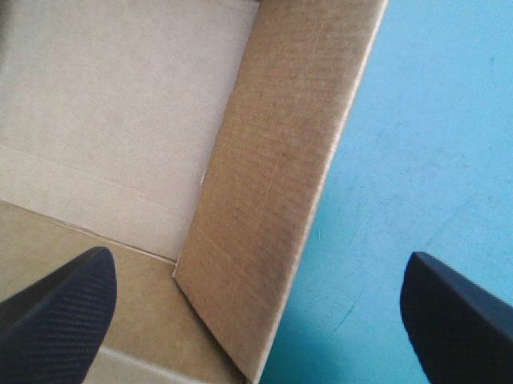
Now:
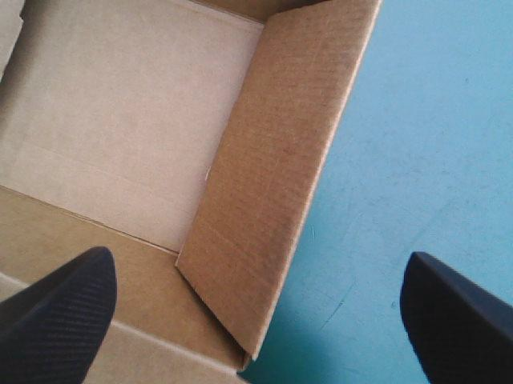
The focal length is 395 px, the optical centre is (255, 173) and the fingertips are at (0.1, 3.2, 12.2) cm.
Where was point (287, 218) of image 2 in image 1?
[287, 232]
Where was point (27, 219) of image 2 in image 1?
[10, 231]
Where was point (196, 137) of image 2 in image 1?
[189, 134]
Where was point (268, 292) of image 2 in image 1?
[268, 314]
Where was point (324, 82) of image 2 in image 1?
[328, 72]
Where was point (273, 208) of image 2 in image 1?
[271, 220]
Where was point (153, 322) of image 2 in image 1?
[145, 345]
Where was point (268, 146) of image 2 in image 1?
[265, 148]
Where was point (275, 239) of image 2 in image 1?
[275, 256]
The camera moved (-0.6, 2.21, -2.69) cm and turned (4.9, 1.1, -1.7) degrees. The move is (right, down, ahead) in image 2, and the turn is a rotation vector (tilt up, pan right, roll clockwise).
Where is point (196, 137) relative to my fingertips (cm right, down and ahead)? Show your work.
In image 1: (189, 134)
Lens distortion: small
Without the rotation = (189, 134) rotated by (-4.9, -1.1, 1.7) degrees = (182, 166)
Disparity in y = 166 - 137 = 29 px
Pixels from centre = 166 - 173 = -7 px
Depth = (focal length * move down - pixels from centre * move ahead) / disparity = (395 * 2.21 - (-7) * (-2.69)) / 29 = (872.95 - 18.83) / 29 = 854.12 / 29 = 29.5 cm
Right of the camera = (x - centre x) * depth / focal length = (196 - 255) * 29.5 / 395 = -4.4 cm
Down from the camera = (y - centre y) * depth / focal length = (137 - 173) * 29.5 / 395 = -2.7 cm
From the fingertips = (right, down, depth) - fingertips = (-4.4, -2.7, 29.5) - (0.1, 3.2, 12.2) = (-4.5, -5.9, 17.3) cm
Would the fingertips close on that exact spot? no
